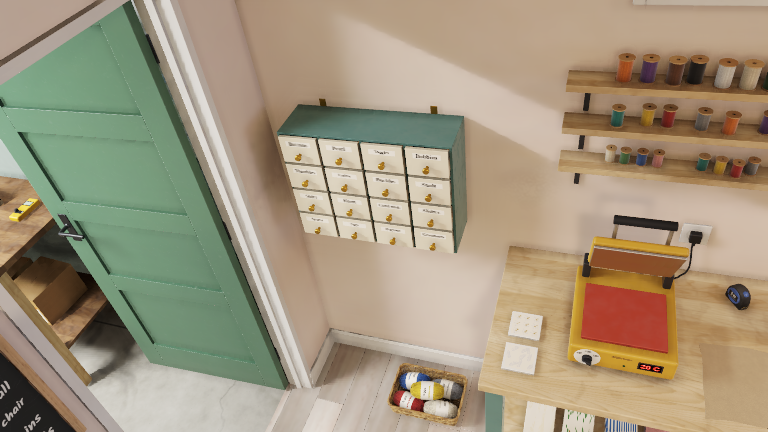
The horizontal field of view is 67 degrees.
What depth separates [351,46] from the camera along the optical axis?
72.44 inches

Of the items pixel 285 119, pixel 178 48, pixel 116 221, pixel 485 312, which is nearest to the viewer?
pixel 178 48

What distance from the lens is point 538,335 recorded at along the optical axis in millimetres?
1871

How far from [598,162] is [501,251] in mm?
587

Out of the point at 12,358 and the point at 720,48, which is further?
the point at 720,48

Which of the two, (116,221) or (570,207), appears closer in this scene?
(570,207)

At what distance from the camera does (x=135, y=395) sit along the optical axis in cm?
293.9

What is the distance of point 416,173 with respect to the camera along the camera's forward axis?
1.851m

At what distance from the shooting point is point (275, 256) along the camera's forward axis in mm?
2337

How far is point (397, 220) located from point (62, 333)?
6.557ft

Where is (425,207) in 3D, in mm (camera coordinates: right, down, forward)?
(139, -28, 1939)

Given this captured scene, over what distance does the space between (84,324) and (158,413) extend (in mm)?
607

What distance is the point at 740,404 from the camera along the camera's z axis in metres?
1.631

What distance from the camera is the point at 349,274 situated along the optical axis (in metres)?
2.638

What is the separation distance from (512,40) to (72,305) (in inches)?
104.67

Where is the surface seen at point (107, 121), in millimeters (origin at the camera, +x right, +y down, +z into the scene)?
(-910, -311, 1904)

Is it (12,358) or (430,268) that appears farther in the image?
(430,268)

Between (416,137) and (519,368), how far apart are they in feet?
2.578

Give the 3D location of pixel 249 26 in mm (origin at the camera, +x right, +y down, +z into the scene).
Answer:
(-444, -625, 1910)

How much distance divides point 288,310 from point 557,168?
1.287 metres

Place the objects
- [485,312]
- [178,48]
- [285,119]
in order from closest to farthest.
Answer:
[178,48]
[285,119]
[485,312]

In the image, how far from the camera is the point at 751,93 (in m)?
1.471

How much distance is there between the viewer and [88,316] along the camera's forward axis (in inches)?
118.27
